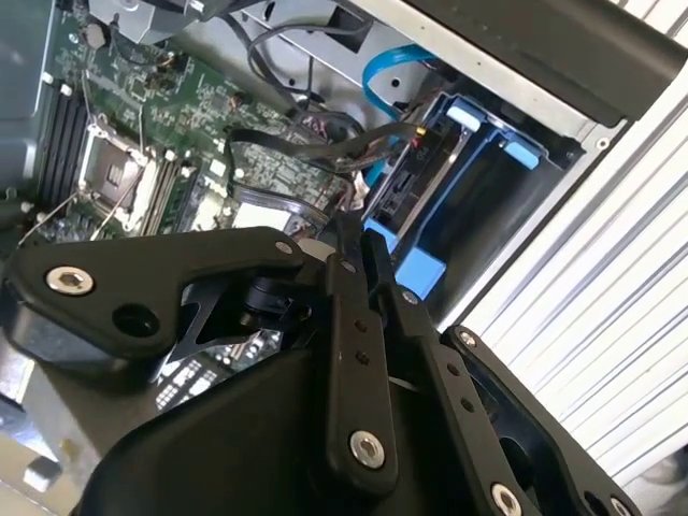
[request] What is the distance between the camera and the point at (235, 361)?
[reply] About 46.2 centimeters.
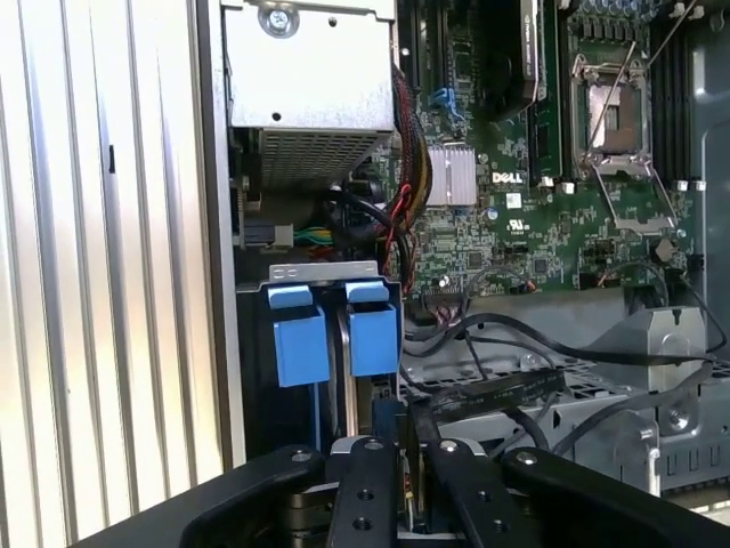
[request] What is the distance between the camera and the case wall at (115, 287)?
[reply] About 30.5 centimeters.
